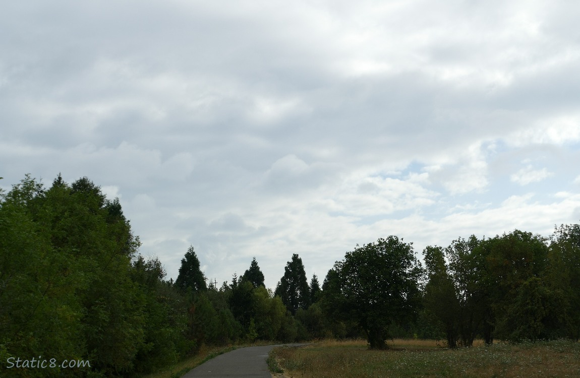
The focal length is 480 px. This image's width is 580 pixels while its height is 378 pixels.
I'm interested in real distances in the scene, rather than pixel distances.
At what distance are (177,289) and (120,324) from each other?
32532 millimetres

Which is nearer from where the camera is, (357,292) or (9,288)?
(9,288)

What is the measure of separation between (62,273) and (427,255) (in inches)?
1669

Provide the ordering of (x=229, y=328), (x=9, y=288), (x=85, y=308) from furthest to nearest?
(x=229, y=328) → (x=85, y=308) → (x=9, y=288)

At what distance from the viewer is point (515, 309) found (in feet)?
126

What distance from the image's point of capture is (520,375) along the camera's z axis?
1912cm

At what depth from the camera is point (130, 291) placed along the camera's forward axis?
23.2m

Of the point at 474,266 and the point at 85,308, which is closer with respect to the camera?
the point at 85,308

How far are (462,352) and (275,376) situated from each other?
1604 cm

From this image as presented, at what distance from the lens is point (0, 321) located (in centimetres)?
1115

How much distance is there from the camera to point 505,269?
42.6 meters

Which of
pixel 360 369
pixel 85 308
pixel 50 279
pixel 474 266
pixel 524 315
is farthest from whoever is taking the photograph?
pixel 474 266

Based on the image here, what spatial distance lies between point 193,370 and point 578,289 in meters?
31.6

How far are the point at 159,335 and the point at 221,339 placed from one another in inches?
1172

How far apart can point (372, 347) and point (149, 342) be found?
89.5 ft

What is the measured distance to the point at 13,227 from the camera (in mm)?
11875

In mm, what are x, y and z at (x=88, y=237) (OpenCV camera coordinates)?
(-9056, 2159, 21422)

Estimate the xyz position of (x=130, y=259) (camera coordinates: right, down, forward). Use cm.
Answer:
(-897, 398, 2684)

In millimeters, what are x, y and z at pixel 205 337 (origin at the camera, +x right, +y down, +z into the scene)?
(-8148, 14289, 45812)

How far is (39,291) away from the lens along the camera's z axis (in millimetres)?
12445

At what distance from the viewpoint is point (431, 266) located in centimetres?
4969

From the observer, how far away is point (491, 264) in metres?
42.9

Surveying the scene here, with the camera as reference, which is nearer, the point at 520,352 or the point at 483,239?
the point at 520,352
